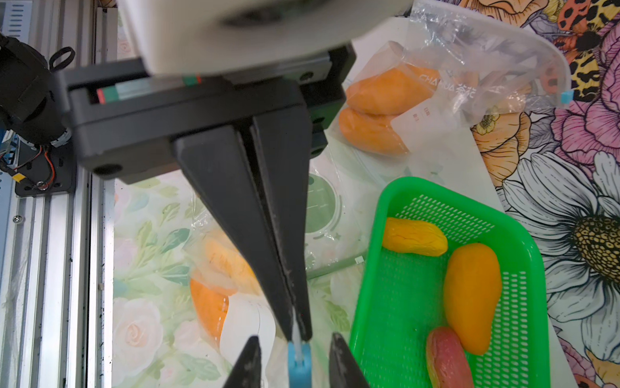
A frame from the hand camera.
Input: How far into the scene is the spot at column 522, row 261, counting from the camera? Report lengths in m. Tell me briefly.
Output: Roughly 0.418 m from the viewpoint.
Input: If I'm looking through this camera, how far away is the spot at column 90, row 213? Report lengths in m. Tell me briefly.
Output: That's 0.378 m.
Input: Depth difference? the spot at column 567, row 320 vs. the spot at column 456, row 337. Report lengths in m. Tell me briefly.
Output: Around 0.080 m deeper.
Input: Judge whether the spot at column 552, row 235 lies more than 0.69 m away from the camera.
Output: nope
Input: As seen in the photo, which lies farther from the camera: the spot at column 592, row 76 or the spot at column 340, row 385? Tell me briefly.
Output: the spot at column 592, row 76
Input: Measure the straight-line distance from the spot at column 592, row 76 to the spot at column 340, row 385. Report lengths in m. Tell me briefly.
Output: Close to 0.563 m.
